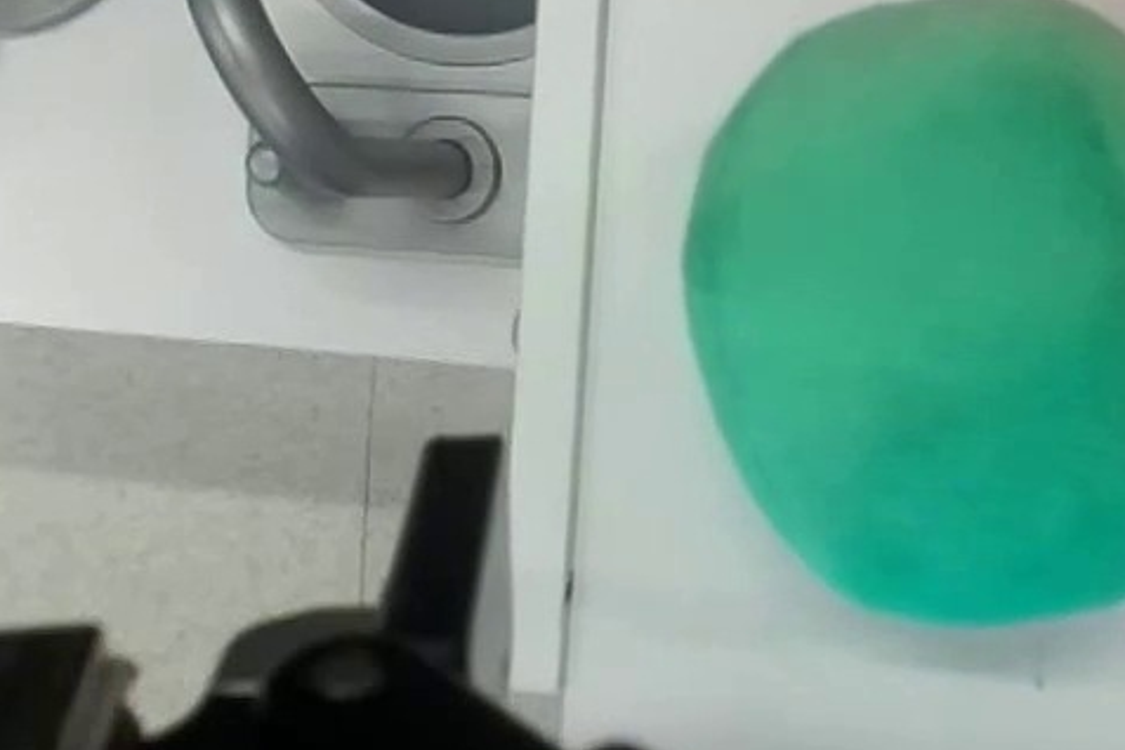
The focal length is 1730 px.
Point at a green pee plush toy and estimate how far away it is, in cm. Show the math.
Position in the image: (972, 281)
Opposite edges: (931, 1), (1020, 622)
Size in pixels = sqrt((1020 - 931)**2 + (622 - 1)**2) = 627 px
Real size ~ 6.6 cm
Distance from the camera = focal length * real size / size in pixels = 1730 * 6.6 / 627 = 18.2 cm
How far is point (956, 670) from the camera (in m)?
0.23
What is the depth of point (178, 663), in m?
1.13
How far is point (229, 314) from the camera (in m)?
0.64
